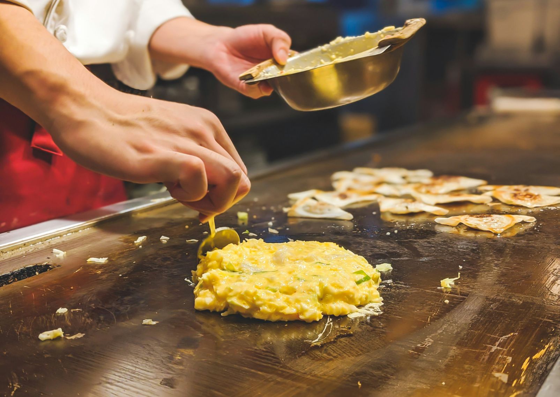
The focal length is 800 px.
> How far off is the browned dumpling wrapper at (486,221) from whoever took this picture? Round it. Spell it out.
Seventy-seven centimetres
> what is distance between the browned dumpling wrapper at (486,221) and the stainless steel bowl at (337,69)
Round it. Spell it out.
Twenty-one centimetres
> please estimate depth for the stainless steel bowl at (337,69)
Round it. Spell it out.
Seventy-four centimetres
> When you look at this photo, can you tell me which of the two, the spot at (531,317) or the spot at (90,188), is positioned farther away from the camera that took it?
The spot at (90,188)
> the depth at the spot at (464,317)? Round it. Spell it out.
Sixty centimetres
